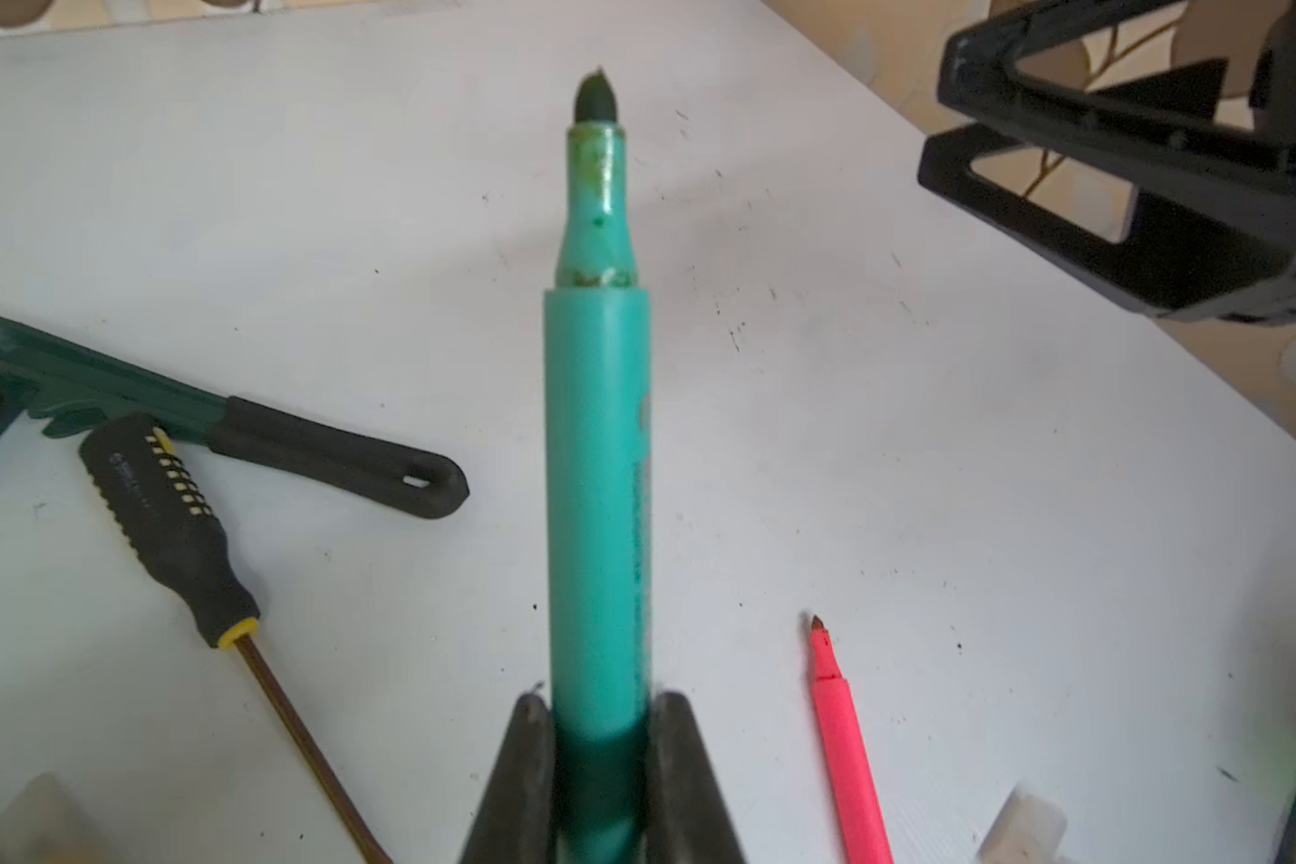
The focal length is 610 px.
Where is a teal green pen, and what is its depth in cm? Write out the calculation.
Pixel: (595, 307)
Endpoints: (547, 500), (647, 500)
Size in the image = 647 - 547 = 100 px
Physical size ≈ 1.3 cm
Distance from the camera = focal length * physical size / size in the image = 610 * 1.3 / 100 = 7.9 cm
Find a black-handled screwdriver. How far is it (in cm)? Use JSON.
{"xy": [160, 508], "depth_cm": 21.5}
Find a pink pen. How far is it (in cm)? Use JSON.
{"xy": [836, 715], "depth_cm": 24.3}
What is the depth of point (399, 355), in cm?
30.3
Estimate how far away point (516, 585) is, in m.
0.25
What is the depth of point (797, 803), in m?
0.23
